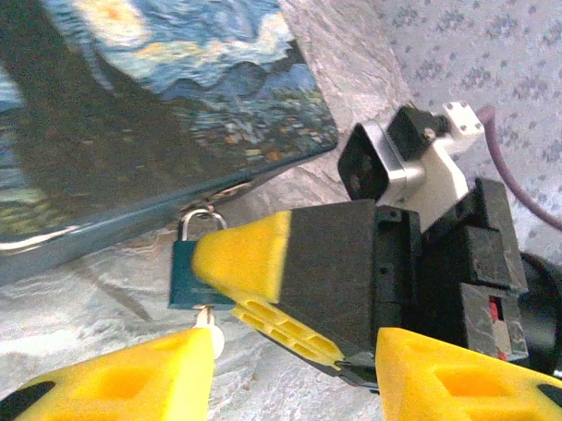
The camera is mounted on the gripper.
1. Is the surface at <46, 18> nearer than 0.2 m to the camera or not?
Yes
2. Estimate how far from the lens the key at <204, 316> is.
0.131 m
